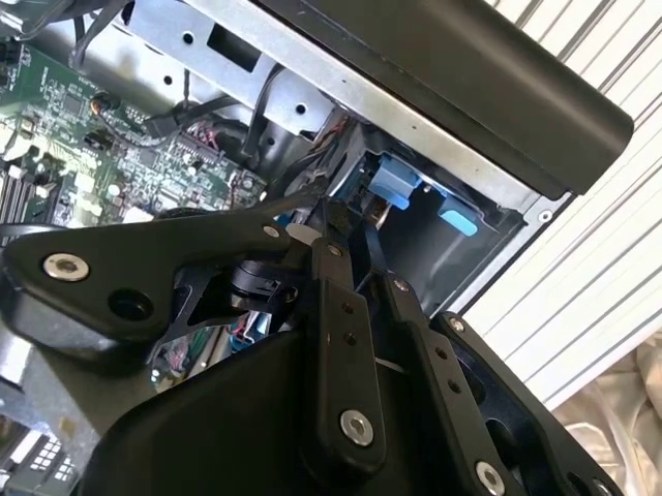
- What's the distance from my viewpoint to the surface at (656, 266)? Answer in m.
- approximately 0.356 meters
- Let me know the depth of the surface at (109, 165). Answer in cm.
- approximately 30.3 centimeters
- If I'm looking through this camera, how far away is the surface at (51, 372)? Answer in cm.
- approximately 6.1 centimeters
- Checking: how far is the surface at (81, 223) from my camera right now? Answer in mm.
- approximately 327 millimeters
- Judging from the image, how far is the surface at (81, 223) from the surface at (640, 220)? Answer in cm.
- approximately 45.7 centimeters
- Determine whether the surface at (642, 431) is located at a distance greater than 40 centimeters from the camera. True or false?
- true
